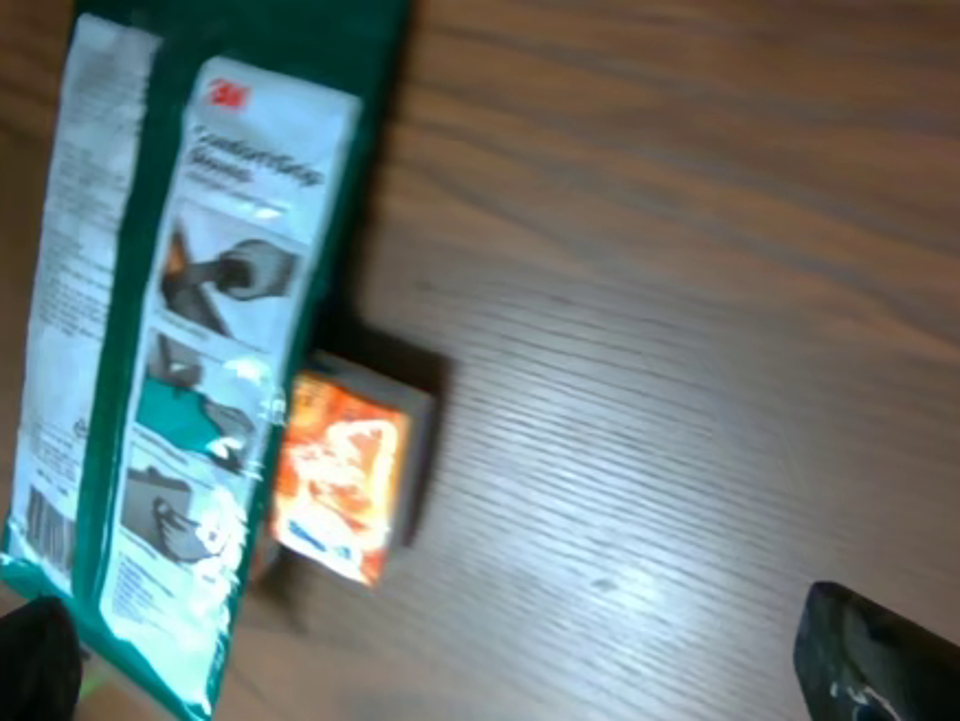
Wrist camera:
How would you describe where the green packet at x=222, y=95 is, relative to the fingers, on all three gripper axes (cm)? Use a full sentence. To touch the green packet at x=222, y=95, the robot must shift its gripper 6.7 centimeters left, 6.3 centimeters up and 18.0 centimeters forward.
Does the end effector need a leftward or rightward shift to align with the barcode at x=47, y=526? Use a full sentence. The lateral correction needed for the barcode at x=47, y=526 is to the left.
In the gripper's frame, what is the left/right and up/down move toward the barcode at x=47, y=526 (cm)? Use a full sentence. The alignment correction needed for the barcode at x=47, y=526 in the end effector's frame is 16.9 centimeters left and 11.4 centimeters down.
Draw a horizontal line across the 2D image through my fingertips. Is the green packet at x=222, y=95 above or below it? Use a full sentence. The green packet at x=222, y=95 appears above the fingertips in the 2D image.
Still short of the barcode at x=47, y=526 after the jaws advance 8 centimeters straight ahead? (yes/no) Yes
